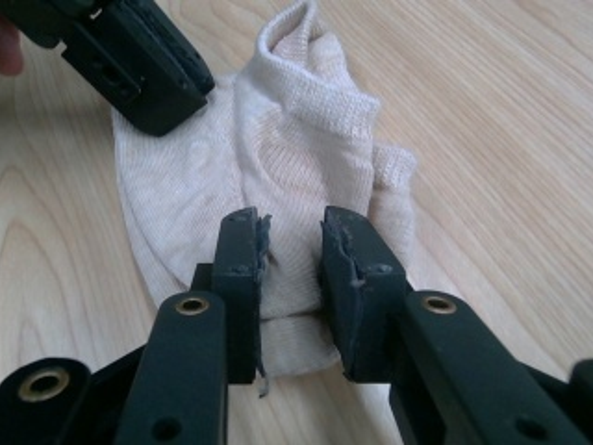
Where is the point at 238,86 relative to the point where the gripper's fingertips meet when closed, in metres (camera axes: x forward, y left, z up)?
(0.013, 0.017, 0.049)

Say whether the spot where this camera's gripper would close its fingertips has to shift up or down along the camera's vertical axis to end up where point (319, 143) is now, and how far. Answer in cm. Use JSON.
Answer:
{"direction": "up", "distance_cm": 2.6}

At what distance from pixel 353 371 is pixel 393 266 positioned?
22mm

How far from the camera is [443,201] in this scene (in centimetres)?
13.1

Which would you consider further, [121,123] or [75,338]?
[121,123]

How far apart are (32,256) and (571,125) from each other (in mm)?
187

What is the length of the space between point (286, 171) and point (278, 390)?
0.055 metres

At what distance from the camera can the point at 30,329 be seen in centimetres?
11.3

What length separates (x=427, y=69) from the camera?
0.531ft

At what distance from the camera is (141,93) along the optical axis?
12.1 cm

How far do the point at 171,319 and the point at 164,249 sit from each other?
4.5 cm

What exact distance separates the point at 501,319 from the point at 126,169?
0.384 feet

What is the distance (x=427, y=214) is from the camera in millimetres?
129

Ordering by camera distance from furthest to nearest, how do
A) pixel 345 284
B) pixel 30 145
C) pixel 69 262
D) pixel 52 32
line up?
pixel 30 145
pixel 69 262
pixel 52 32
pixel 345 284

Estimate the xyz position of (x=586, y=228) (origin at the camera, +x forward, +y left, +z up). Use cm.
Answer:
(12.5, -8.4, -0.2)

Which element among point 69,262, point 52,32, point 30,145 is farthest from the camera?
point 30,145

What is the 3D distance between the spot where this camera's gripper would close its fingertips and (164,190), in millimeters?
41

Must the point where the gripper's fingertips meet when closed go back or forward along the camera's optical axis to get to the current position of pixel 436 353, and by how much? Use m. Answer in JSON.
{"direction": "back", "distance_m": 0.053}

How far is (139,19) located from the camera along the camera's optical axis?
0.381ft

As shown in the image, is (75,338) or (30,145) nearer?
(75,338)

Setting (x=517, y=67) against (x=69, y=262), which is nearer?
(x=69, y=262)

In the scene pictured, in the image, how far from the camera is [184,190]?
0.113m

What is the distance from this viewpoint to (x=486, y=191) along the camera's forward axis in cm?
13.3

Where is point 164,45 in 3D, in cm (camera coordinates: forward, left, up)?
(12.4, 4.2, 5.6)

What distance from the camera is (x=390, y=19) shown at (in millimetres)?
179

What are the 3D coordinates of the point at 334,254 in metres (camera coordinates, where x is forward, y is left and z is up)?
(0.085, -0.008, -0.007)

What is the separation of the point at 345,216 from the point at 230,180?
35 millimetres
